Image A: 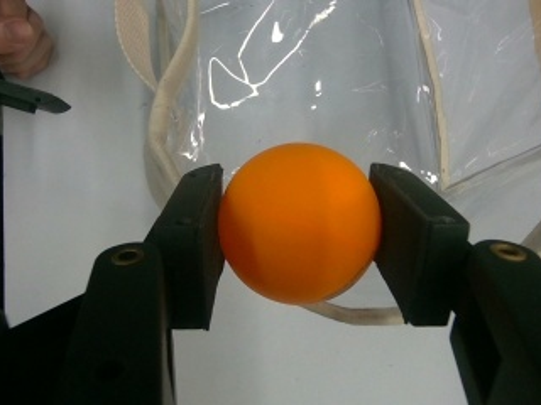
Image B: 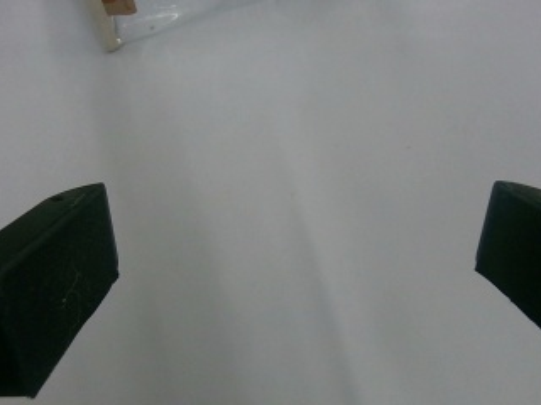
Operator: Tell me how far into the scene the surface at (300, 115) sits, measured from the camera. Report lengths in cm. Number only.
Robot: 24.0
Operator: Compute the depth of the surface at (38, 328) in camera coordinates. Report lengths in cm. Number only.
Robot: 6.2
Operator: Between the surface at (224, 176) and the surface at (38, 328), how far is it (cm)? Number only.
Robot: 17.5
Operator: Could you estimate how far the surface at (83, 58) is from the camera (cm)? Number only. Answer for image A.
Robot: 34.6
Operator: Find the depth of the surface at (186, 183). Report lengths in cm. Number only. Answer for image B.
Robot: 23.2
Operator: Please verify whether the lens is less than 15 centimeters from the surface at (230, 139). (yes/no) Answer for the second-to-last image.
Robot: No
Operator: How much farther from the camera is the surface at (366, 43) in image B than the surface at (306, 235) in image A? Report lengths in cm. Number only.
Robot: 16.0
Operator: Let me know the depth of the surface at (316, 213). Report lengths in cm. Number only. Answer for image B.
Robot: 22.9
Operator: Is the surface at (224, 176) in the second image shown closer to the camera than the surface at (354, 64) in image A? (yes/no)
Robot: Yes
